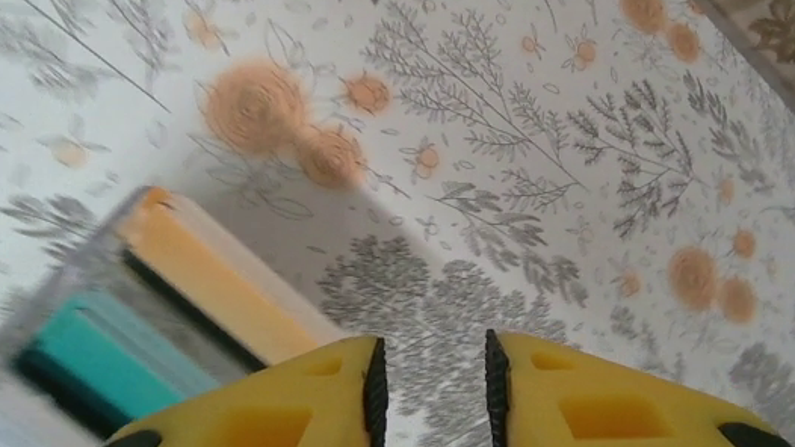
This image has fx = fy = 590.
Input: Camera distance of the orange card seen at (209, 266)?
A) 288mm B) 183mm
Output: B
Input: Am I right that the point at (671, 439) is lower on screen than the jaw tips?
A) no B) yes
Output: B
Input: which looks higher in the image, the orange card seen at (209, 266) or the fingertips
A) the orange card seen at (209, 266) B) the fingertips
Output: A
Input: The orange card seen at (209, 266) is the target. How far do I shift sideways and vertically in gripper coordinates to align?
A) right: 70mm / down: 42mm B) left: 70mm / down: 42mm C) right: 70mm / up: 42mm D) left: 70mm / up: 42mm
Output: B
